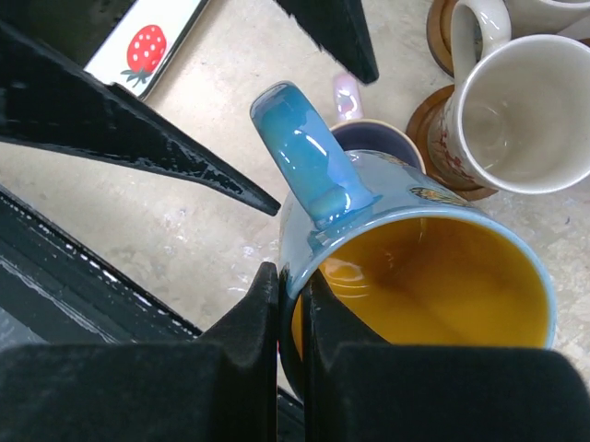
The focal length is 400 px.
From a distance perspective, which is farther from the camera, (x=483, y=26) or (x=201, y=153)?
(x=483, y=26)

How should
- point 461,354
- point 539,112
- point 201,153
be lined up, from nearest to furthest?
point 461,354, point 201,153, point 539,112

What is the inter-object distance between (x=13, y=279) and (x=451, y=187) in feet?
1.58

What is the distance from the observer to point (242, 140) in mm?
408

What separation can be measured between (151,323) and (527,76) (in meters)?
0.41

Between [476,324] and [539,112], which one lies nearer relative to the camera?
[476,324]

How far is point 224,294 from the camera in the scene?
42.7 cm

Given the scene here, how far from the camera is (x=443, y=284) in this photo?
0.17 meters

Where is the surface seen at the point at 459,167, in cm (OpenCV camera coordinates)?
(11.4, -3.7, 27.8)

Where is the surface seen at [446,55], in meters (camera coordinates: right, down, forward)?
(0.138, -0.151, 0.364)

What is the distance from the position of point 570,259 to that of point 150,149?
41.1 cm

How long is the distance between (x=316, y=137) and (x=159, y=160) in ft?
0.15

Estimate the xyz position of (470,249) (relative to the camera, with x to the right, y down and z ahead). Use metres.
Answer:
(0.068, 0.011, 0.155)

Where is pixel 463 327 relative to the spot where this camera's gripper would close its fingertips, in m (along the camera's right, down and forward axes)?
(0.068, 0.024, 0.007)

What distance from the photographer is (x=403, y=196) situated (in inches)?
4.73

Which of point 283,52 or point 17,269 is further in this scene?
point 17,269

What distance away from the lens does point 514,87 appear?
11.51 inches

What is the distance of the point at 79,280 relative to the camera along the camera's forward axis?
1.453ft

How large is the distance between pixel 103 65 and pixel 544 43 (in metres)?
0.39

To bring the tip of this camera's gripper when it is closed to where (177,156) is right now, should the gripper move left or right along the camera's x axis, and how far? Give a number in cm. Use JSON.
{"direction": "left", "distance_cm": 3.0}

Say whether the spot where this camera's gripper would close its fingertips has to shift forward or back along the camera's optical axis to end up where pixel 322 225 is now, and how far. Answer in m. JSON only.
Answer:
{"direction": "back", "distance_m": 0.030}

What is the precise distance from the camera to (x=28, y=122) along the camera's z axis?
0.07 m

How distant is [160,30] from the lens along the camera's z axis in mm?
405

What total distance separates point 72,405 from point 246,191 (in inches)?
3.96

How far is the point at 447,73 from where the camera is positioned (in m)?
0.38

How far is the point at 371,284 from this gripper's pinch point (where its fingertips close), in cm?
6.5

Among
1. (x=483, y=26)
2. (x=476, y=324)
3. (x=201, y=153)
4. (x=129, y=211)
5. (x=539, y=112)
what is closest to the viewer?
(x=201, y=153)
